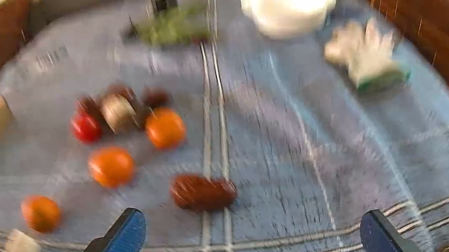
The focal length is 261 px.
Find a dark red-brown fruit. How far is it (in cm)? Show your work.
Location: (203, 192)
Edges: (200, 212), (205, 177)
Span in the image = sqrt((205 - 200)^2 + (212 - 177)^2) = 35 px
Actual span ≈ 2.4 cm
Depth = focal length * actual span / span in the image = 261 * 2.4 / 35 = 17.9 cm
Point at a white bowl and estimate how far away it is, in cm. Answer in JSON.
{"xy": [288, 6], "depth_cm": 41.1}
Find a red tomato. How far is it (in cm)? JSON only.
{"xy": [86, 128], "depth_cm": 21.6}
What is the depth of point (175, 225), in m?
0.167
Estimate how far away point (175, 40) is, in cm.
36.5
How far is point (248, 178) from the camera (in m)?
0.195
